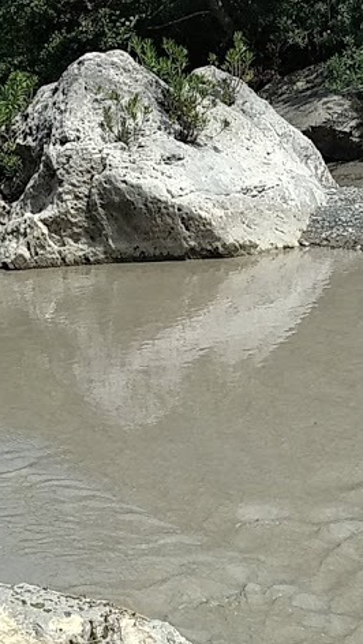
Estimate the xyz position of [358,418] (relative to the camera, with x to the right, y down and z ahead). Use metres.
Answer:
(1.18, 0.64, 6.32)

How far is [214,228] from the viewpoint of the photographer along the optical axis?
39.8ft

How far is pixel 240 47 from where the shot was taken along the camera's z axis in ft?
51.4

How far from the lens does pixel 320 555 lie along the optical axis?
14.9 ft

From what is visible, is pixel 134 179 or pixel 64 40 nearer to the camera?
pixel 134 179

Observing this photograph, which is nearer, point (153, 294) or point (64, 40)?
point (153, 294)

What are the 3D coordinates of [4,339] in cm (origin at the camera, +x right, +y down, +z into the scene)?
(-175, 17, 933)

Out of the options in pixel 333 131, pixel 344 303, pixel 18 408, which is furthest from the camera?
pixel 333 131

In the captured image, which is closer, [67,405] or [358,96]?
[67,405]

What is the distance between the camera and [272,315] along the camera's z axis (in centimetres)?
928

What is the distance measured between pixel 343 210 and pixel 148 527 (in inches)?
342

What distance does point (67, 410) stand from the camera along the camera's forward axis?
7.07 m

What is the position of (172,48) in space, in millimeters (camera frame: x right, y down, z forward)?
(-134, -4118, 14284)

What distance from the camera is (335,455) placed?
18.8 ft

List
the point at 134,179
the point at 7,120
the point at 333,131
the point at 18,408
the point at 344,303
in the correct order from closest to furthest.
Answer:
the point at 18,408 < the point at 344,303 < the point at 134,179 < the point at 7,120 < the point at 333,131

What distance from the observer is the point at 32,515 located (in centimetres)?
526

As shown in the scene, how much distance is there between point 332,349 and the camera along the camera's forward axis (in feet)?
26.1

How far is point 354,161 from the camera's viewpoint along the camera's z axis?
60.3 feet

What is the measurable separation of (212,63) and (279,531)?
41.3 ft

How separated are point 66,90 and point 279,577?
10588 mm

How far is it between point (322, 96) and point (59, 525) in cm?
1559

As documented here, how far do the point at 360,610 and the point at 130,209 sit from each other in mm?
8864

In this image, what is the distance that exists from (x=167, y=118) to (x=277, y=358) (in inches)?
256
